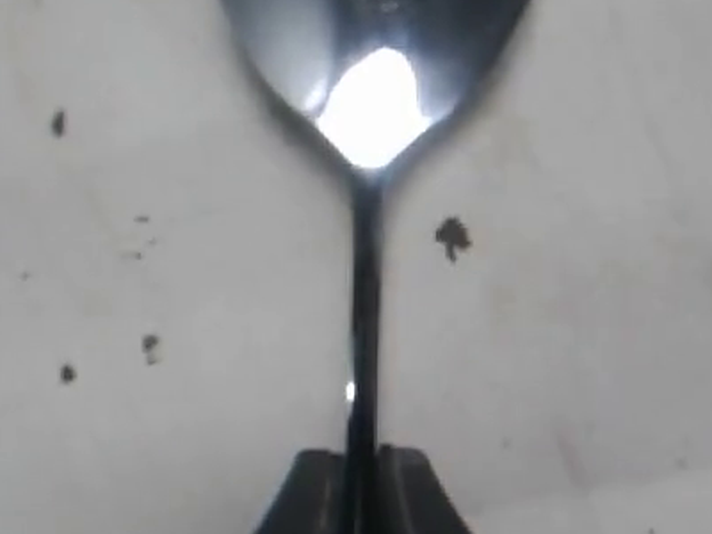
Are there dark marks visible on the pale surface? Yes, there are several.
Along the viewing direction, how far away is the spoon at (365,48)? 10.5 centimeters
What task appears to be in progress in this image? The gripper appears to be picking up or holding a metal spoon.
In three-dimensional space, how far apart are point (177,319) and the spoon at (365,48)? 4.6 centimeters
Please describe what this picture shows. The picture shows a shiny metal spoon over a pale surface with scattered dark specks and marks, with the dark tips of a gripper at the bottom edge.
